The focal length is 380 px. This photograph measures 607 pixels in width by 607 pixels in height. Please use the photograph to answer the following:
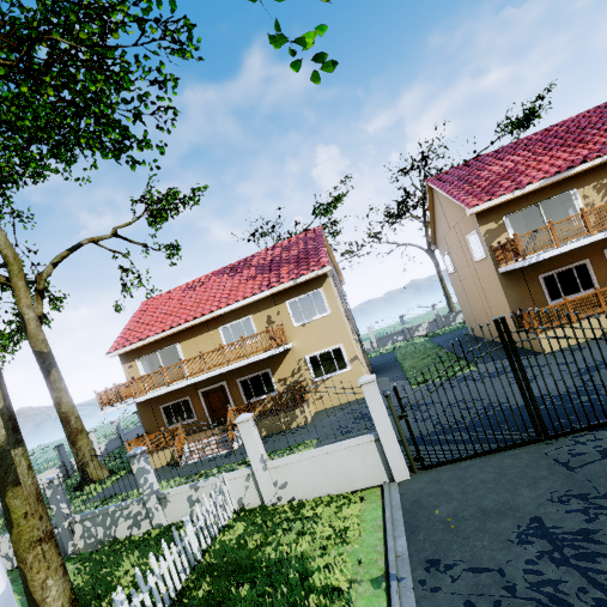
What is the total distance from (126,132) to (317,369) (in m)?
13.5

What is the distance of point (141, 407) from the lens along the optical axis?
837 inches

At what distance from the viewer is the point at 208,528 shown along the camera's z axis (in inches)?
322

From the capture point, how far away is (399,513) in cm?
749

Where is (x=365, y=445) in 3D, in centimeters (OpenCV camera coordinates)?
(148, 347, 911)

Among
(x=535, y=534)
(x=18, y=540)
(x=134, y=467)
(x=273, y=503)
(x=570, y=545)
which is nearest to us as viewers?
(x=570, y=545)

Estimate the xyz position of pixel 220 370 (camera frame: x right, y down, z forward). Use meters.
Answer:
(-3.87, 3.17, 17.33)

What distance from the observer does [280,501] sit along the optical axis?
9.43m

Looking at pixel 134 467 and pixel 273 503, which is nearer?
pixel 273 503

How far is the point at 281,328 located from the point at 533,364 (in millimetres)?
10875

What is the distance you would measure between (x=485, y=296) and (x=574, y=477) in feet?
50.8

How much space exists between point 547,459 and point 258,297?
1421cm

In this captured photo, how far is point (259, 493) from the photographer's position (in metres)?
9.53

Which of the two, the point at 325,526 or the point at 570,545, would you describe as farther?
the point at 325,526

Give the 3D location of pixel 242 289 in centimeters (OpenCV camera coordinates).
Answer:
(-339, -69, 2079)

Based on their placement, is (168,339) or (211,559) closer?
(211,559)

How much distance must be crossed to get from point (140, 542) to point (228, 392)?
11.2 m

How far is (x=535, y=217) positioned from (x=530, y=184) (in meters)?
9.48

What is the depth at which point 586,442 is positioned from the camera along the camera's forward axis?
795 centimetres

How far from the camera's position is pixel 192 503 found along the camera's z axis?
984 cm

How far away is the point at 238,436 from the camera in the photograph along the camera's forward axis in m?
18.0

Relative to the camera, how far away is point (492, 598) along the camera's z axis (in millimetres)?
4785

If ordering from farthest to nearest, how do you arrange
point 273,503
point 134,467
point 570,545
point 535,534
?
point 134,467 > point 273,503 > point 535,534 > point 570,545
